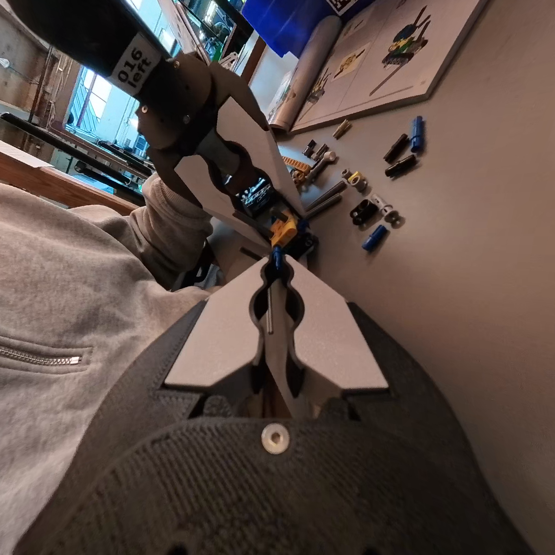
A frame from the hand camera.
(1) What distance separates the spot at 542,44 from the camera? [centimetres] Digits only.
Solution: 9.9
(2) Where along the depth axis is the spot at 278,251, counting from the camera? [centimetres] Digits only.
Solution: 15.1
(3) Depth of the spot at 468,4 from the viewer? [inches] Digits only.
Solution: 5.2
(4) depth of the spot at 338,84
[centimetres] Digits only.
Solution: 23.0
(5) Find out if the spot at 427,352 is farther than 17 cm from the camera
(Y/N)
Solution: N
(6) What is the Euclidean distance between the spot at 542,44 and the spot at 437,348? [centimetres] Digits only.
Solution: 13.6
